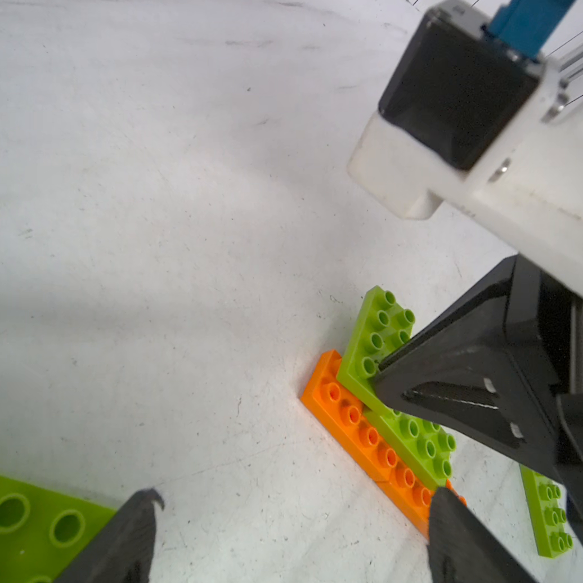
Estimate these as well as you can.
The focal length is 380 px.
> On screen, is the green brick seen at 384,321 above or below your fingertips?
Above.
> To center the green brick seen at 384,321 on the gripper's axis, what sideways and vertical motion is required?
2.5 in right; 0.9 in down.
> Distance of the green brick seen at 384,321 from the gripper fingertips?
About 5.4 in.
